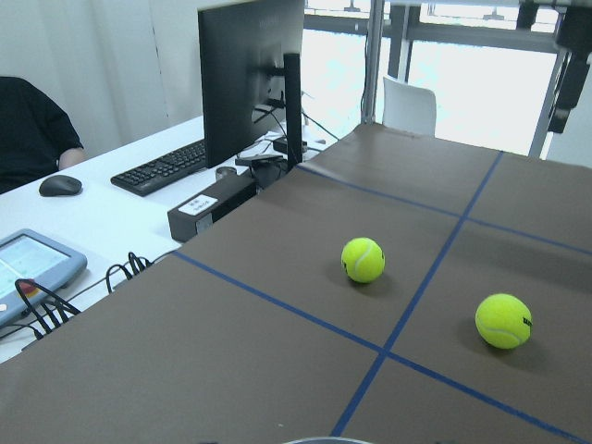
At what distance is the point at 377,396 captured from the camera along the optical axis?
0.51 meters

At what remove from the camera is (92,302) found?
0.78m

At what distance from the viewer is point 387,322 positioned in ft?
2.00

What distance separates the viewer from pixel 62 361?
54.6cm

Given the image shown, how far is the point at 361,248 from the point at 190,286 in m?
0.27

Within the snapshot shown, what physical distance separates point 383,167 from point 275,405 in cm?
69.3

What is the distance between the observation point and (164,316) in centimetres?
61.7

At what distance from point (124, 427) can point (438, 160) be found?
35.86 inches

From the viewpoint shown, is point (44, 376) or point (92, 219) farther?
point (92, 219)

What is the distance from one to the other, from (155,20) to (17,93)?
89.6 cm

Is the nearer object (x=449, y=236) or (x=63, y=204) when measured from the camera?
(x=449, y=236)

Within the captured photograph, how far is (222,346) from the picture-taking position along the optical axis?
1.875ft

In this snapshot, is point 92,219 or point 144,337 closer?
point 144,337

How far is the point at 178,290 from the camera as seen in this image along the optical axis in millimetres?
663

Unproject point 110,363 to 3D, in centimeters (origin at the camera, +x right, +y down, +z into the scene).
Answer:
(-23.5, 17.8, 54.4)

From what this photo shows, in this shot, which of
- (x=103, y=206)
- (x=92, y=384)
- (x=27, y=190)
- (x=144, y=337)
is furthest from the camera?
(x=27, y=190)

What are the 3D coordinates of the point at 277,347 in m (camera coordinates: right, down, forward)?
(-0.025, 0.164, 0.571)

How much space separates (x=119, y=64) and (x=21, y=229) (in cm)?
162.4

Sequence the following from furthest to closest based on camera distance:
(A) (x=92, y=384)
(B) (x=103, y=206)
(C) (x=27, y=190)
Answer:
1. (C) (x=27, y=190)
2. (B) (x=103, y=206)
3. (A) (x=92, y=384)

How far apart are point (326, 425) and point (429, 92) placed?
1.74 m

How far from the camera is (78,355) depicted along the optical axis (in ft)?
1.82

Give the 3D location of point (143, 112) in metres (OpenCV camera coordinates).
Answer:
(-0.833, -0.610, 2.349)

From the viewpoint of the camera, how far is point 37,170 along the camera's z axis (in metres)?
1.39
